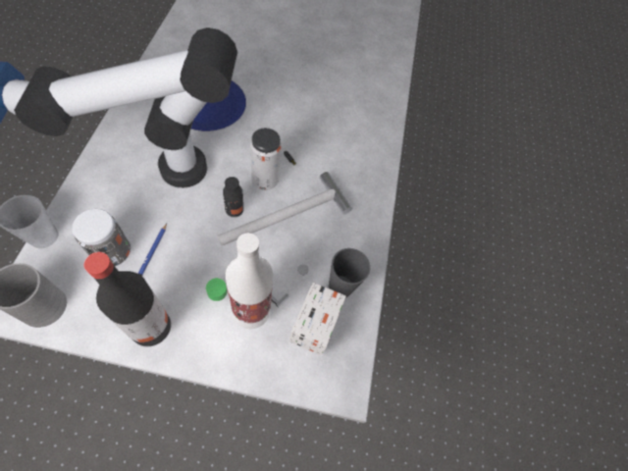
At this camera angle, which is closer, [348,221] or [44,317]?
[44,317]

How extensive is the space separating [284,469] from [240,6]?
1.503 metres

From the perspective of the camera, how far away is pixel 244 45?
1191 millimetres

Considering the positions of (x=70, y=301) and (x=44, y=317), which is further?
(x=70, y=301)

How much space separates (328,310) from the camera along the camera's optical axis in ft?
2.525

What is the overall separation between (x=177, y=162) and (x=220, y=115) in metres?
0.226

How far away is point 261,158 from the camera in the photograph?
33.82 inches

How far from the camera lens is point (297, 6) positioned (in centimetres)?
130.4

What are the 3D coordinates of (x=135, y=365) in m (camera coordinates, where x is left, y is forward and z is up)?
(0.326, 0.757, -0.238)

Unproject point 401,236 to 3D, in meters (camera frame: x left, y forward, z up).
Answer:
(-0.398, 1.875, -0.007)

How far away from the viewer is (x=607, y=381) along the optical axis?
1672 millimetres

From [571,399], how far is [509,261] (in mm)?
599

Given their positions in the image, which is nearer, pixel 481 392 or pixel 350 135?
pixel 350 135

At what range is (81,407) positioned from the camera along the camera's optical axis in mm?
1409

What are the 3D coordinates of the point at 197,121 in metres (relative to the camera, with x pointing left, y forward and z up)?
(0.291, 1.035, 0.286)

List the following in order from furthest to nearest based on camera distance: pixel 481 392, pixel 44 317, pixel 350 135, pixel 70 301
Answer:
1. pixel 481 392
2. pixel 350 135
3. pixel 70 301
4. pixel 44 317

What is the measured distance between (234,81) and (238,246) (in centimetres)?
68.2

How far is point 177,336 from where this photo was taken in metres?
0.790

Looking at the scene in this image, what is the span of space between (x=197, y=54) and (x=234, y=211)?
34.0 cm

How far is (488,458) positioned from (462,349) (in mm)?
386

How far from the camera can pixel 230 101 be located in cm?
107.7

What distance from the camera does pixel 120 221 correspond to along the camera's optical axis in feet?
2.912

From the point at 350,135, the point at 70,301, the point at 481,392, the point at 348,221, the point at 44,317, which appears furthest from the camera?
the point at 481,392
